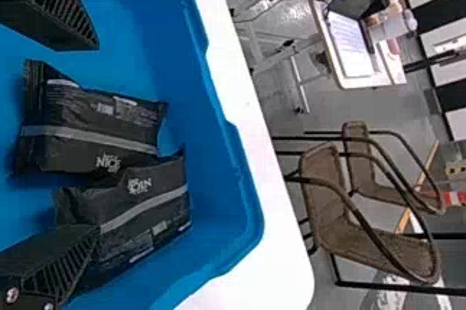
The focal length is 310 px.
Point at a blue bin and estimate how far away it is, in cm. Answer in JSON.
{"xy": [149, 64], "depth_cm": 34.8}
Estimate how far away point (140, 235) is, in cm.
25.6
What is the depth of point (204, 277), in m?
0.252
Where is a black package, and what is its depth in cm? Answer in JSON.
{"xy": [88, 131], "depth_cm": 24.3}
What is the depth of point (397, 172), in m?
1.447
